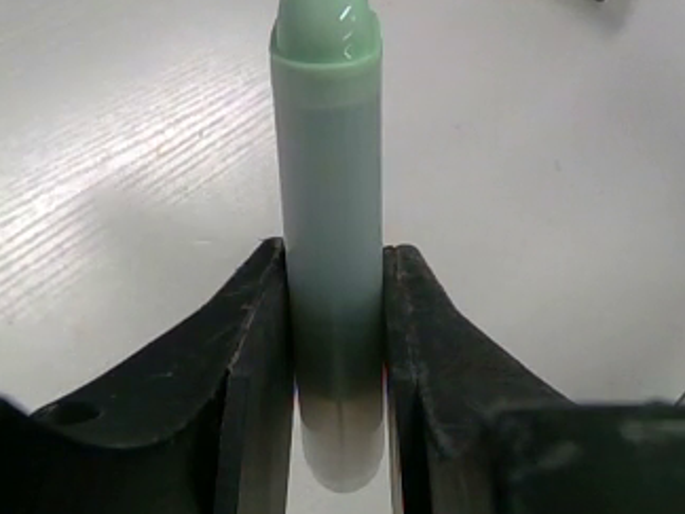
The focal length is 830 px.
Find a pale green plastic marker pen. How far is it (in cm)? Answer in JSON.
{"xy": [328, 34], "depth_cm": 9.7}
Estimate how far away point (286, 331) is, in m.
0.10
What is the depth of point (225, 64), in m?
0.43
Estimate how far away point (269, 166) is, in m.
0.42
